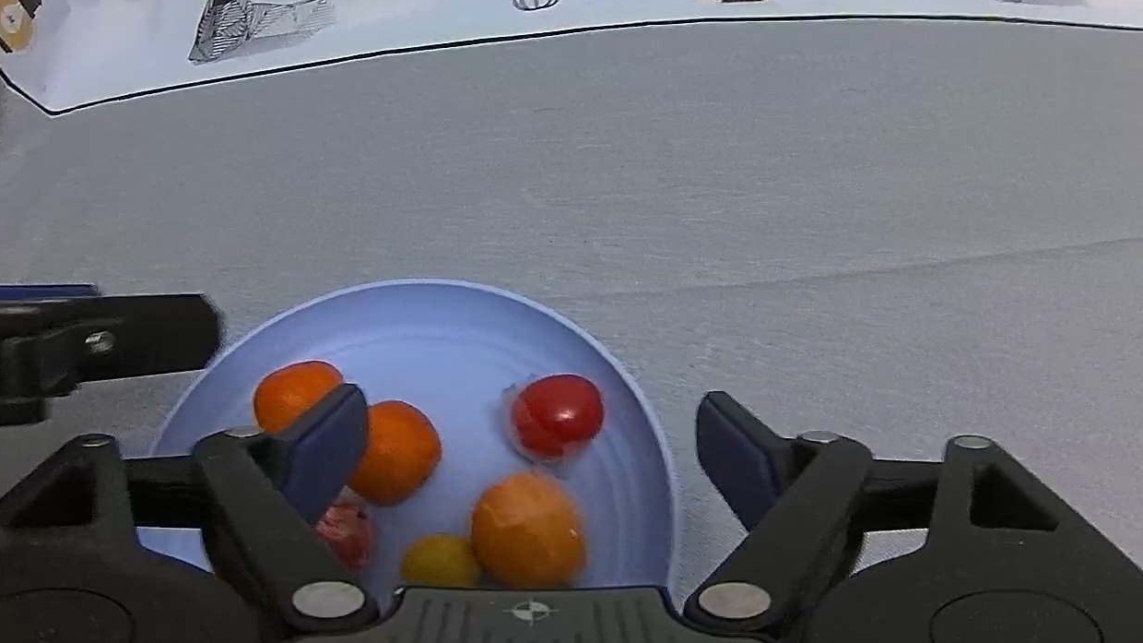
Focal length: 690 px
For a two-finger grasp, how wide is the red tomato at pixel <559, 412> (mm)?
about 33 mm
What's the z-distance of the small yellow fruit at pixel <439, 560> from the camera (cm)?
about 19.9 cm
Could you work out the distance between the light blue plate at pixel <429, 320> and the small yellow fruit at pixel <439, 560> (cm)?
about 10.1 cm
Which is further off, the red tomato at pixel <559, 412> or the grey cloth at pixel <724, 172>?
the grey cloth
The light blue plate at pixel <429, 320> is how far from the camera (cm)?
about 27.3 cm
